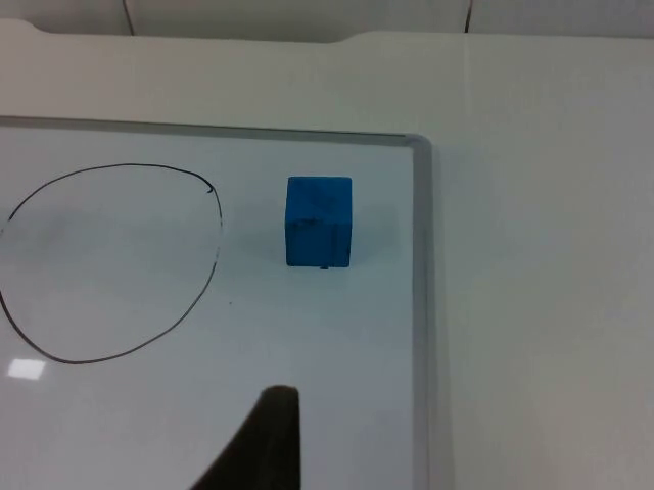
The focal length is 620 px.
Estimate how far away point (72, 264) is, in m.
0.490
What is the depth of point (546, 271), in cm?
48.2
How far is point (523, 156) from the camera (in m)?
0.571
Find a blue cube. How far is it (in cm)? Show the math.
Location: (319, 221)
Endpoints: (318, 177), (318, 266)
Apparent size = 266 - 177 = 89 px
Real size ≈ 6.9 cm
Depth = focal length · real size / apparent size = 620 · 6.9 / 89 = 48.1 cm
